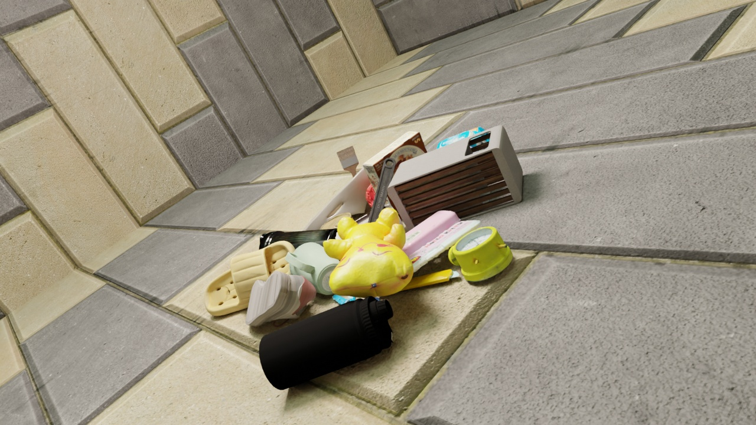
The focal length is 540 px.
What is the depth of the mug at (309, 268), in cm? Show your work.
Edge pixels: (285, 259), (331, 292)
Actual size parallel to the image plane ≈ 10.8 cm
Size in the image = √((331 − 285)² + (292 − 259)²) = 57 px
Depth = focal length × actual size ÷ size in the image = 540 × 10.8 ÷ 57 = 102.3 cm
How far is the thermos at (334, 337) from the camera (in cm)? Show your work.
Edge pixels: (261, 365), (393, 314)
Actual size parallel to the image plane ≈ 20.7 cm
Size in the image = √((393 − 261)² + (365 − 314)²) = 142 px
Depth = focal length × actual size ÷ size in the image = 540 × 20.7 ÷ 142 = 78.7 cm
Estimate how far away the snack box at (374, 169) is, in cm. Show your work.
Edge pixels: (365, 197), (423, 141)
Actual size parallel to the image plane ≈ 17.5 cm
Size in the image = √((423 − 365)² + (197 − 141)²) = 81 px
Depth = focal length × actual size ÷ size in the image = 540 × 17.5 ÷ 81 = 116.7 cm
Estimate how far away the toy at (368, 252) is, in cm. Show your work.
Edge pixels: (322, 244), (404, 244)
Actual size parallel to the image plane ≈ 13.1 cm
Size in the image = 404 − 322 = 82 px
Depth = focal length × actual size ÷ size in the image = 540 × 13.1 ÷ 82 = 86.3 cm
